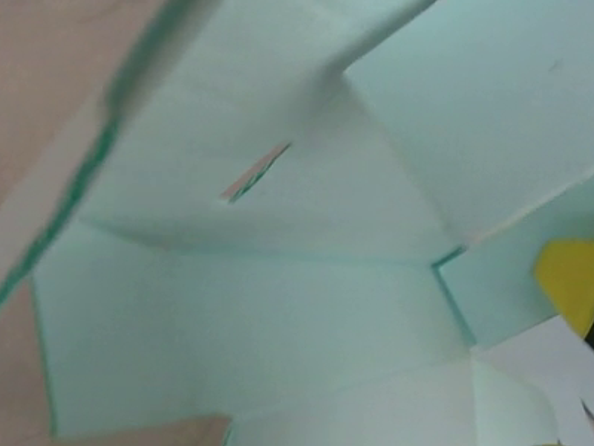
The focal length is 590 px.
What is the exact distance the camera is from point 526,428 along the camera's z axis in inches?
13.65

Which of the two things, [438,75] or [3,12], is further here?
[3,12]

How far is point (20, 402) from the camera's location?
0.639 feet

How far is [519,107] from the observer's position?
8.6 centimetres

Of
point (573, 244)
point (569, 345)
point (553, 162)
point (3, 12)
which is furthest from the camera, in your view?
point (569, 345)

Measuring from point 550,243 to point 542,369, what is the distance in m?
0.196

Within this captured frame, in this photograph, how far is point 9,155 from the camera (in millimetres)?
224

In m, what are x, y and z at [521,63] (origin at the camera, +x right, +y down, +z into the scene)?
(0.033, -0.023, 0.086)

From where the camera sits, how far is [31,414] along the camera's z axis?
7.70 inches

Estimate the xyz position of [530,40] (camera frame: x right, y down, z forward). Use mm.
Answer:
(34, -26, 86)

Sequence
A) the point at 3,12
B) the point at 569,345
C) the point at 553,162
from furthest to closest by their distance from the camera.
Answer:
the point at 569,345 → the point at 3,12 → the point at 553,162

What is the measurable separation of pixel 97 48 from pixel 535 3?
22.2 cm

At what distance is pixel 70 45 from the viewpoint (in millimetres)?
257

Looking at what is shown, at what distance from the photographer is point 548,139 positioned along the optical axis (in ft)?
0.275

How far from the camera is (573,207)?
8.52 inches

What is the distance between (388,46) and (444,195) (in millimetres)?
25

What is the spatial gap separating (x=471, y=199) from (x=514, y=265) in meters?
0.164

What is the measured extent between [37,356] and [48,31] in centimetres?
13.8

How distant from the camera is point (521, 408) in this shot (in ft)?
1.156

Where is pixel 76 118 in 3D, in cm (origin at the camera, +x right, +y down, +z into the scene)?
(-9.2, -4.4, 24.6)

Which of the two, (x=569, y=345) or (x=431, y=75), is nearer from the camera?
(x=431, y=75)

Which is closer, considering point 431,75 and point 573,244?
point 431,75
